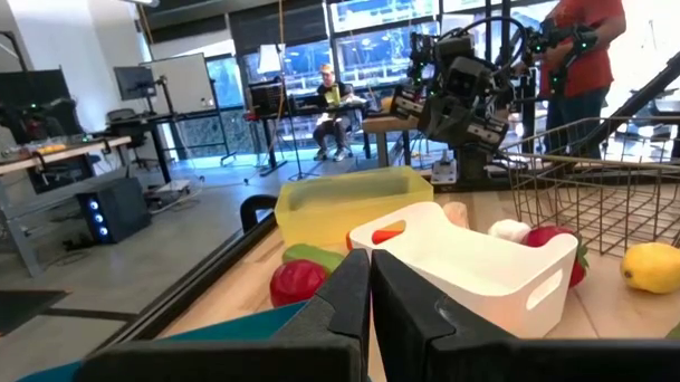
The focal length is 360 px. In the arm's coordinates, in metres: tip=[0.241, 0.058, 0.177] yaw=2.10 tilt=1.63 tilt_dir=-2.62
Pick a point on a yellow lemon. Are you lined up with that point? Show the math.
Yellow lemon: pixel (655, 263)
Where the gripper would land, going straight down: below the picture
Offset right in the picture ≈ 0.266 m
Offset up in the picture ≈ 0.199 m
Picture right, in the arm's axes = (cos(yaw), sin(yaw)) = (cos(2.10), sin(2.10)) = (-0.505, 0.863)
Picture up, in the arm's axes = (-sin(yaw), cos(yaw)) = (-0.863, -0.505)
Move = offset right × picture right + offset up × picture up = 0.266 × (-0.505, 0.863) + 0.199 × (-0.863, -0.505) = (-0.306, 0.129) m
New position = tip + move = (0.241, 0.058) + (-0.306, 0.129) = (-0.065, 0.187) m
Length of the move = √((-0.306)² + 0.129²) = 0.332 m
Lined up (within 0.02 m)? 0.332 ≥ 0.02, so no
